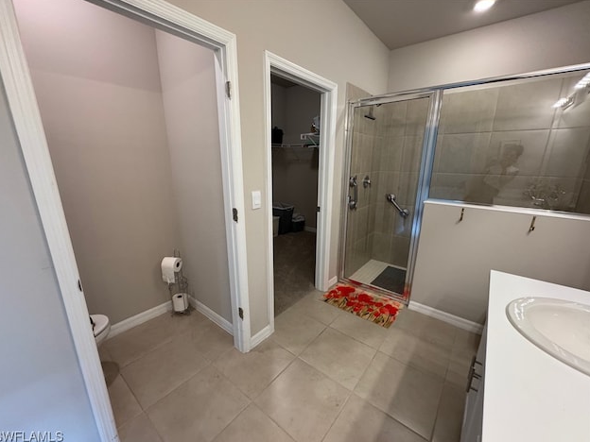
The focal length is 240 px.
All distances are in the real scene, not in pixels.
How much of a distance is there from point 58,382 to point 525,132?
3397 mm

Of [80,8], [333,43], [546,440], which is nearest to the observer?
[546,440]

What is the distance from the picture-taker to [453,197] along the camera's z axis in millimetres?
2082

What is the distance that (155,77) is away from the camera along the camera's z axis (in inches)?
75.2

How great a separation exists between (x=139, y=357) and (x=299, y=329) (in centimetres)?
122

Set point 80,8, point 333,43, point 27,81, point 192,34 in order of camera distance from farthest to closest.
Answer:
1. point 333,43
2. point 80,8
3. point 192,34
4. point 27,81

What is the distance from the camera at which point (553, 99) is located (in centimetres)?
185

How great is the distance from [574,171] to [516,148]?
0.40m

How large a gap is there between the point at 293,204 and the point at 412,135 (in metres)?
2.65

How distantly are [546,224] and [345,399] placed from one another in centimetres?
181

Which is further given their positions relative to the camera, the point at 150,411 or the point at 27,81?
the point at 150,411

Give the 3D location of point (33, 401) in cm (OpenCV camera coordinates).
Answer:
(-103, 71, 92)

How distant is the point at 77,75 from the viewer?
1.56 metres

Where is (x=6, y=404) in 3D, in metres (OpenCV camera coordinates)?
(-1.06, 0.67, 0.86)

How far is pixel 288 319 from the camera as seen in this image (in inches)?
85.3

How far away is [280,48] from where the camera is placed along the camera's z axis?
1604 mm

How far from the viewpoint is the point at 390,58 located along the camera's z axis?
302 centimetres

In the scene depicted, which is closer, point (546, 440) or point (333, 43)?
point (546, 440)

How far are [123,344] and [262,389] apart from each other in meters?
1.20

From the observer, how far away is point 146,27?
1.80 m

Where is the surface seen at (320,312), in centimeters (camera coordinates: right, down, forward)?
(24, 87, 227)

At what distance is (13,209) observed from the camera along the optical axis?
31.5 inches

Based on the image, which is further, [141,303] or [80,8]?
[141,303]
